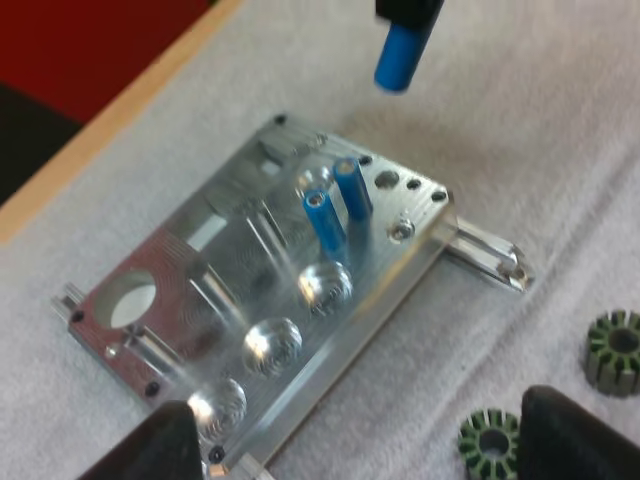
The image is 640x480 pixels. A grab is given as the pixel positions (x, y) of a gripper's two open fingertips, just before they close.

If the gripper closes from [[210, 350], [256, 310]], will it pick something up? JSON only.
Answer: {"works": false, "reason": "misses"}

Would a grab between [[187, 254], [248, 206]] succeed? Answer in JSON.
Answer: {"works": false, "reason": "misses"}

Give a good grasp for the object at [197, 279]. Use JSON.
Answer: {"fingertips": [[193, 309], [237, 274]]}

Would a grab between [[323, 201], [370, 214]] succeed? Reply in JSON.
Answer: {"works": false, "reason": "blocked"}

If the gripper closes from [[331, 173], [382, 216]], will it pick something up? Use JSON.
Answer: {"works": true}

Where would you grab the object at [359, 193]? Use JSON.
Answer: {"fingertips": [[321, 188], [391, 201]]}

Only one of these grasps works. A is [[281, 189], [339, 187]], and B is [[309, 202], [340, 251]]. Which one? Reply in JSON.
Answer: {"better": "B", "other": "misses"}

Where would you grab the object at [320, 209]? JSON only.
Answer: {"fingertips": [[292, 220], [359, 236]]}

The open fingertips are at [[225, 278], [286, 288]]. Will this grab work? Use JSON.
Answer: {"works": false, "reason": "misses"}

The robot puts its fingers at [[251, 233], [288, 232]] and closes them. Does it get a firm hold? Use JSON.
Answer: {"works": true}

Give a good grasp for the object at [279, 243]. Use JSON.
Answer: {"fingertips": [[245, 249], [292, 221]]}

